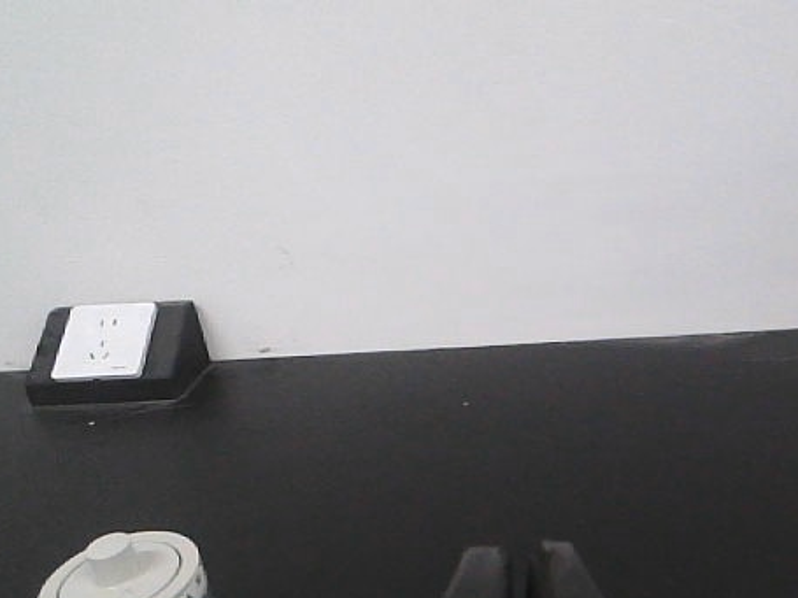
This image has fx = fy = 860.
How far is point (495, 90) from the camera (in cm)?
78.5
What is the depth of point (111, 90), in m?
0.791
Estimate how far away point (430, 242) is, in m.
0.857
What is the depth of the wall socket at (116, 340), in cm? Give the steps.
Actual span ≈ 8.9 cm
Edges: (60, 343), (150, 339)
Apparent span = √((150 - 60)² + (343 - 339)²) = 90 px
Depth = focal length × actual span / apparent span = 860 × 8.9 / 90 = 85.0 cm
